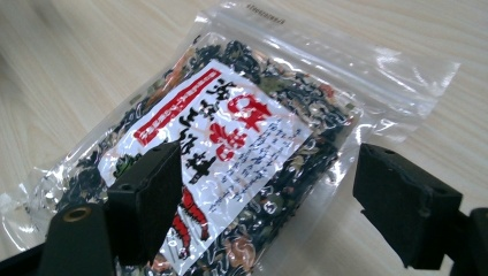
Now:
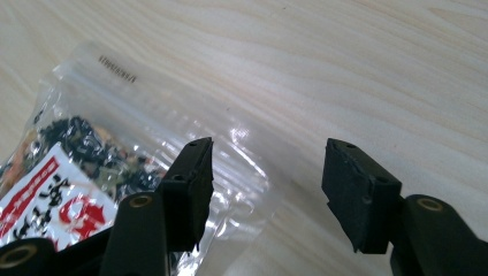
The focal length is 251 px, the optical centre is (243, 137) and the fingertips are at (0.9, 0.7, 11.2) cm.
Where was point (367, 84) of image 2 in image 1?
out of view
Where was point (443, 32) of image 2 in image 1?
out of view
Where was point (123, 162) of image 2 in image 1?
[281, 76]
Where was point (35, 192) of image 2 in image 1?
[200, 90]
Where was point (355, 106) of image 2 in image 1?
out of view
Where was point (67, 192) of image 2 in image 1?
[234, 90]
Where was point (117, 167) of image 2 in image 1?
[276, 79]
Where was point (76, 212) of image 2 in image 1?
[243, 105]
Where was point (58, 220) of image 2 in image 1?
[226, 110]
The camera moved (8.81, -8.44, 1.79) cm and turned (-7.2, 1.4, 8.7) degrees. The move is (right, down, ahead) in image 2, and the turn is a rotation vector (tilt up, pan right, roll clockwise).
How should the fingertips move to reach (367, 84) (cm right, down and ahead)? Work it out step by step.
In image 1: out of view, so can't triangulate
Estimated depth ≈ 13.8 cm
Right of the camera = (x - centre x) × depth / focal length = (367 - 243) × 13.8 / 251 = 6.8 cm
Down from the camera = (y - centre y) × depth / focal length = (84 - 137) × 13.8 / 251 = -2.9 cm
Offset = (right, down, depth) - fingertips = (6.8, -2.9, 13.8) - (0.9, 0.7, 11.2) = (5.9, -3.6, 2.6) cm
If I closed now, would that point be between the fingertips? no
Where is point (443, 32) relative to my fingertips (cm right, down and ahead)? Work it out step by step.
In image 1: out of view, so can't triangulate
Estimated depth ≈ 13.5 cm
Right of the camera ≈ 10.9 cm
Down from the camera ≈ -5.7 cm
Offset = (right, down, depth) - fingertips = (10.9, -5.7, 13.5) - (0.9, 0.7, 11.2) = (10.0, -6.4, 2.3) cm
If I closed now, would that point be between the fingertips? no
